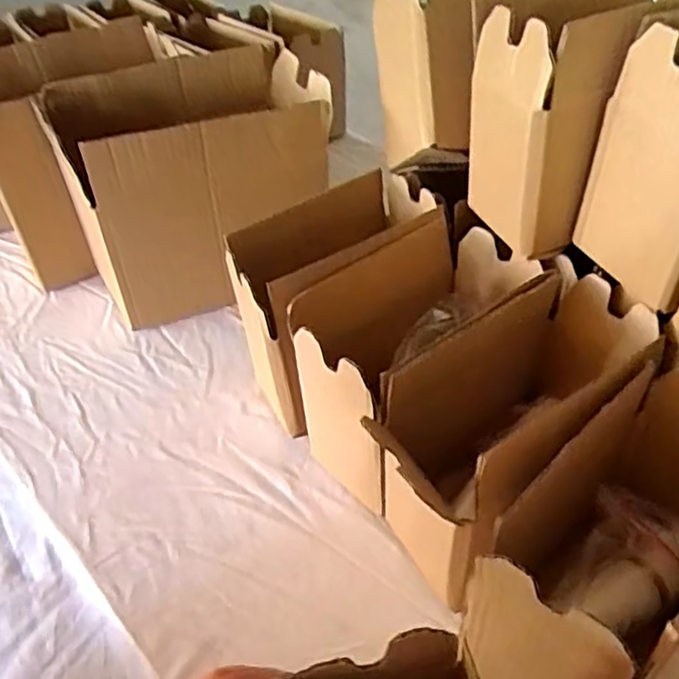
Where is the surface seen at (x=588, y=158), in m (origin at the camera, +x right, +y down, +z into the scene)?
(0.180, -0.131, 0.481)

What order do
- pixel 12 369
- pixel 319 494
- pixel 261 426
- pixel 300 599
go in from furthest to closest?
pixel 12 369, pixel 261 426, pixel 319 494, pixel 300 599

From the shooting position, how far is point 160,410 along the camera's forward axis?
25.27 inches

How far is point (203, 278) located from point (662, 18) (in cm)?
47.1

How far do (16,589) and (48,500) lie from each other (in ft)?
0.255

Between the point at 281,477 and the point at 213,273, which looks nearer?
the point at 281,477

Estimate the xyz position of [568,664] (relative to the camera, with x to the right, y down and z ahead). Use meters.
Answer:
(0.115, 0.164, 0.336)

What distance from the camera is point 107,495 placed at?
57.8cm

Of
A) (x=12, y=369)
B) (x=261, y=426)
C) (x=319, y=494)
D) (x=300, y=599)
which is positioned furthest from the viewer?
(x=12, y=369)

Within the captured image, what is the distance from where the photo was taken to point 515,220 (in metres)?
0.512

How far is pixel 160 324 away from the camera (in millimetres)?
729

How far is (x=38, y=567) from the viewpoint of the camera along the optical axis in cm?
53.2

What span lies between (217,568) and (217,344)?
0.260m

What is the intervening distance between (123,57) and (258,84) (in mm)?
212

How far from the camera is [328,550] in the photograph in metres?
0.527

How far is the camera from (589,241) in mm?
495

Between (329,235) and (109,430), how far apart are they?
0.284m

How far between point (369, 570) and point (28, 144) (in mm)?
551

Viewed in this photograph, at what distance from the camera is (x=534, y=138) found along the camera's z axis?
46.1 centimetres

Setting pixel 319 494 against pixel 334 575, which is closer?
pixel 334 575

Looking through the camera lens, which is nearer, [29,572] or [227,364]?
[29,572]

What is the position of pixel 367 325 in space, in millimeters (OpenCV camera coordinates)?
(24, -12, 561)

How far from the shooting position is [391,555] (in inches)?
20.44
